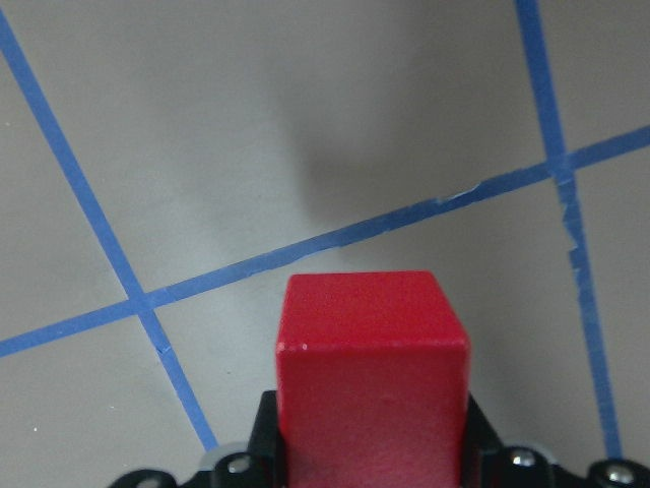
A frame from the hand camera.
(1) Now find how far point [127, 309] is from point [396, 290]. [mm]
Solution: approx. 185 mm
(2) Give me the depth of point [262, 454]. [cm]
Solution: approx. 11.2 cm
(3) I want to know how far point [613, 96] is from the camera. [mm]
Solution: approx. 228 mm
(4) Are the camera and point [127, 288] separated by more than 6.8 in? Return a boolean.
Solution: true
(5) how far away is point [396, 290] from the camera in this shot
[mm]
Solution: approx. 155 mm
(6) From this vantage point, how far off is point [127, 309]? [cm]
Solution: approx. 27.4 cm
